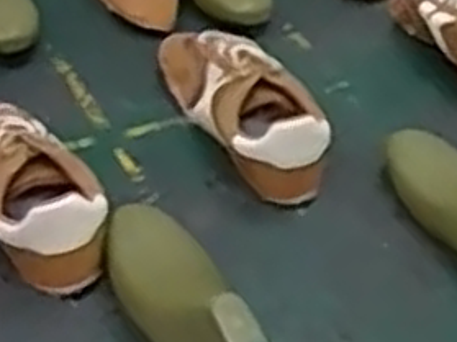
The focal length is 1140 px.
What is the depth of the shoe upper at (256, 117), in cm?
109.6
